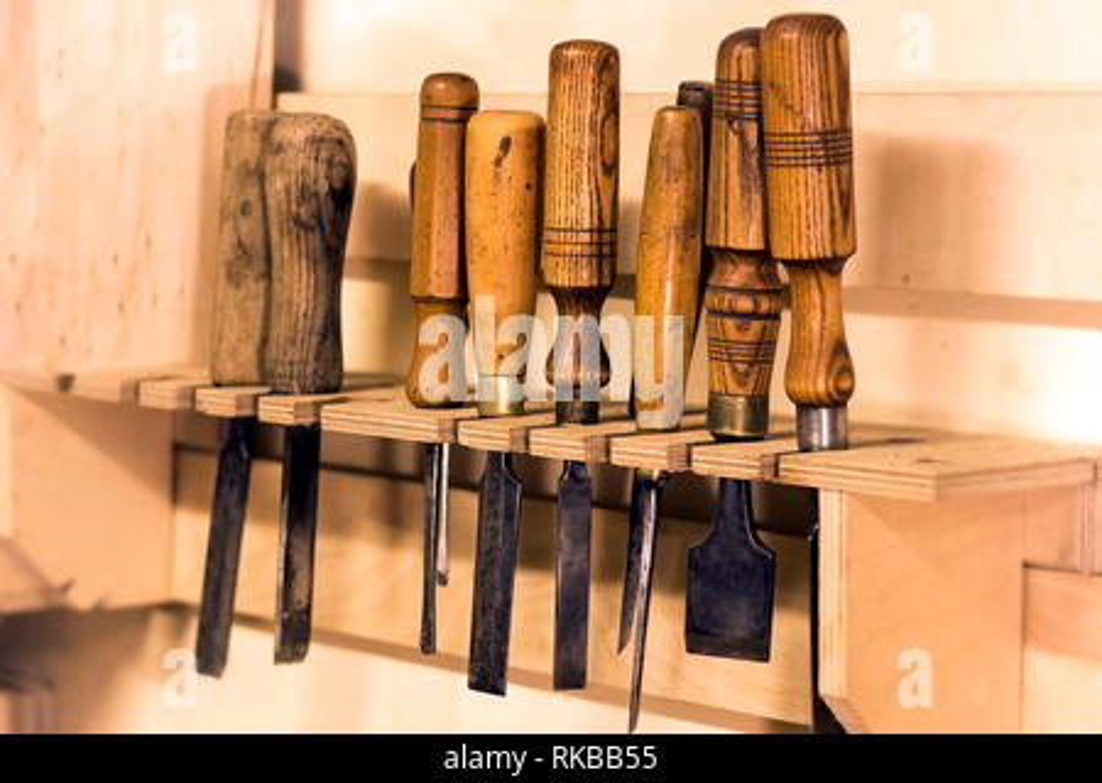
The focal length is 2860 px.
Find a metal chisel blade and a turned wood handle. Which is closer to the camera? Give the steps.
Metal chisel blade: at (224, 546), depth ≈ 118.5 cm
Turned wood handle: at (740, 248), depth ≈ 100.6 cm
Comparison: 100.6 < 118.5
Closer to the camera: turned wood handle
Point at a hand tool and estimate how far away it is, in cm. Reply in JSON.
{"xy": [811, 241], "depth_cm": 98.5}
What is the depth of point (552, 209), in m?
1.048
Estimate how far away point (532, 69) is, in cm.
120.6
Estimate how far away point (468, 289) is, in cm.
109.6
